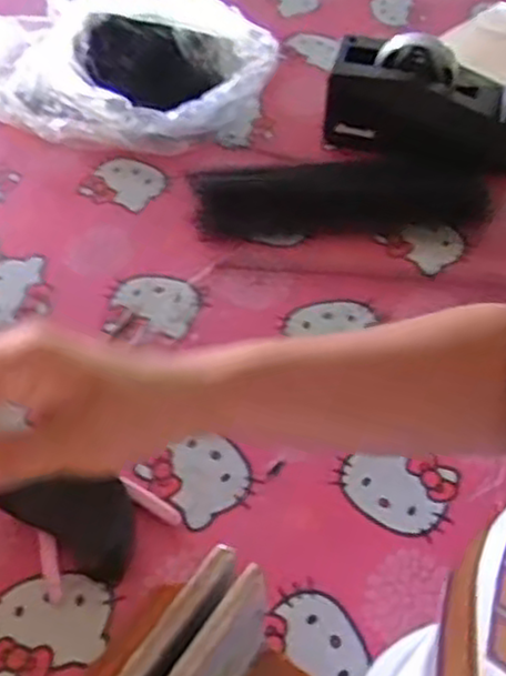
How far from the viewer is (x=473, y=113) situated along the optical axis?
78.5cm

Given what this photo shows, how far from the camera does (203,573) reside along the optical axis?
44.5cm

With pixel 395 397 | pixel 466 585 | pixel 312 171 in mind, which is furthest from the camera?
pixel 312 171

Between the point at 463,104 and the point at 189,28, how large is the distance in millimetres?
308

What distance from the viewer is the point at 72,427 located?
320 millimetres

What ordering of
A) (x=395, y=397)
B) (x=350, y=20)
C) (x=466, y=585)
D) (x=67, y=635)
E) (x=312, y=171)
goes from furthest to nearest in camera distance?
(x=350, y=20) → (x=312, y=171) → (x=67, y=635) → (x=395, y=397) → (x=466, y=585)

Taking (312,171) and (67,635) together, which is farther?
(312,171)

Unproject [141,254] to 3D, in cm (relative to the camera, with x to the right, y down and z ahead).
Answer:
(-10.4, -7.8, 73.7)

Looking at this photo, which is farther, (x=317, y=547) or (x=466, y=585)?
(x=317, y=547)

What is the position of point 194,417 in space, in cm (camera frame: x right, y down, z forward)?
(-2.5, 3.4, 35.1)

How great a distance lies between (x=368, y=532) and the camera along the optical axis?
59.4 centimetres

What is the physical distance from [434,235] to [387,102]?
146mm

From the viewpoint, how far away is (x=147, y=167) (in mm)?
811

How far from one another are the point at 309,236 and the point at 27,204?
0.283 meters

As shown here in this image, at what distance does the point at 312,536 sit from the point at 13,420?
327 mm

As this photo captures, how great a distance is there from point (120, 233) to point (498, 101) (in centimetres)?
39.3

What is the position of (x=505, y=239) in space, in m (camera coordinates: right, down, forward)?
(0.239, -0.094, 0.758)

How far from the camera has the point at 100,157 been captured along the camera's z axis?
0.822m

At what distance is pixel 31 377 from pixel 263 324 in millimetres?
400

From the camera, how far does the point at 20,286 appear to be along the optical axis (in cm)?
70.8

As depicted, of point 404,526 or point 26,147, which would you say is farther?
point 26,147

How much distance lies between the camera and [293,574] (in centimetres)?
57.2

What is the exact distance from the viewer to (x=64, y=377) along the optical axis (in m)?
0.319
